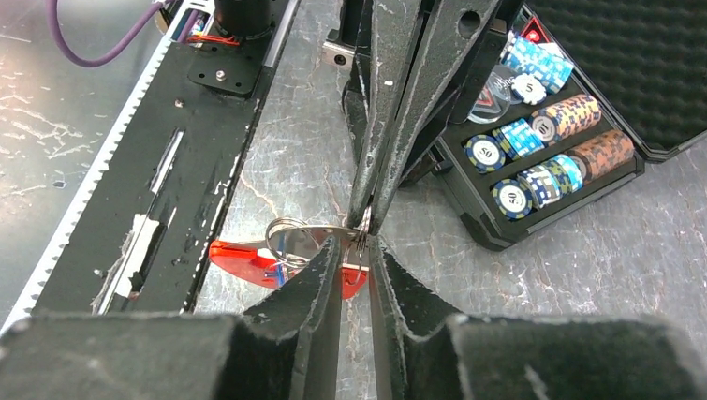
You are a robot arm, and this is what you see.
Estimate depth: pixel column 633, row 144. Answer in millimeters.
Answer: 431 millimeters.
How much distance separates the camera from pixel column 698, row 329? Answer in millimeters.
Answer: 409 millimeters.
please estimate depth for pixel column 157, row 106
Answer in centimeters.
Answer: 41.8 centimeters.
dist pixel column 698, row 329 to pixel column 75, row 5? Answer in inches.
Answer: 29.9 inches.
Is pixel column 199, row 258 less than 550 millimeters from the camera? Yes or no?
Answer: Yes.
